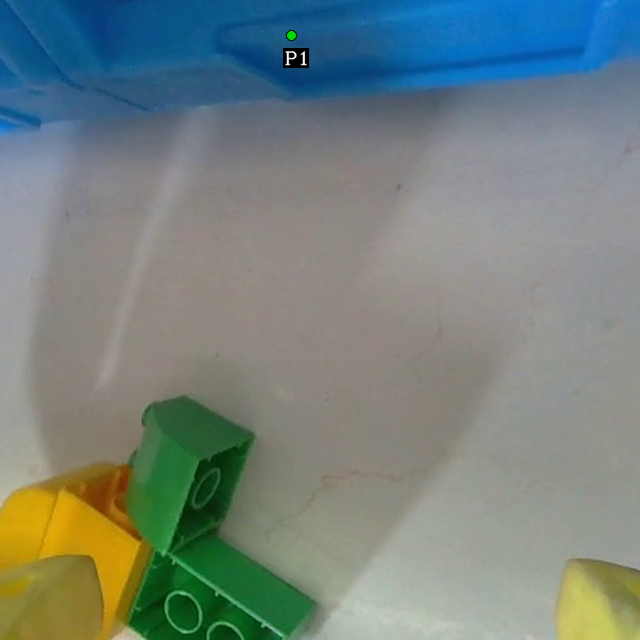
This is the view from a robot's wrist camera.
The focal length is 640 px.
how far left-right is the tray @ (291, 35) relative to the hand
Close to 0.8 centimeters left.
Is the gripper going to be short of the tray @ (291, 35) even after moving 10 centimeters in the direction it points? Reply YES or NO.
NO
